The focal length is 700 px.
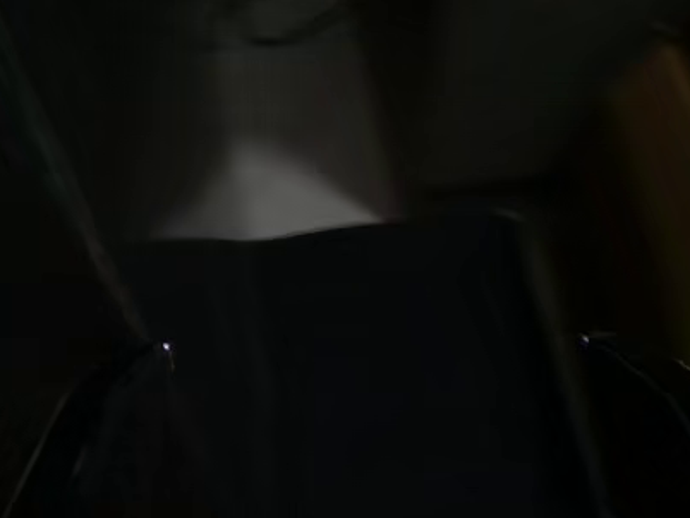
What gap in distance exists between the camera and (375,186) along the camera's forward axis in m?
0.871

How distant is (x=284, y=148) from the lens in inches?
33.70

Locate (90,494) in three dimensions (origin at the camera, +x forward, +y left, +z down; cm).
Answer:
(7.8, 2.9, 2.7)

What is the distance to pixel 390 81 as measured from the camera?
0.818 m

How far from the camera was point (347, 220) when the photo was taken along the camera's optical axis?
2.816 feet

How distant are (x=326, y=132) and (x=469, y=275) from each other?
25.3cm

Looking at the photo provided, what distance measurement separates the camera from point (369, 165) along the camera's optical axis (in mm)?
874

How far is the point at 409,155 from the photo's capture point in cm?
82.7

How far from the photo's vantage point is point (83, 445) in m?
0.080

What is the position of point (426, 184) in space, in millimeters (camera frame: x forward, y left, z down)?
(836, -96, -87)

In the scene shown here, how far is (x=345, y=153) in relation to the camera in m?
0.876

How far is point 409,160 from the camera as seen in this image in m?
0.829

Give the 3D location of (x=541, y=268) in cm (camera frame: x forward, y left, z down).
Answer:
(82.2, -22.7, 1.2)

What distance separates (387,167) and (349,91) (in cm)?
11.4
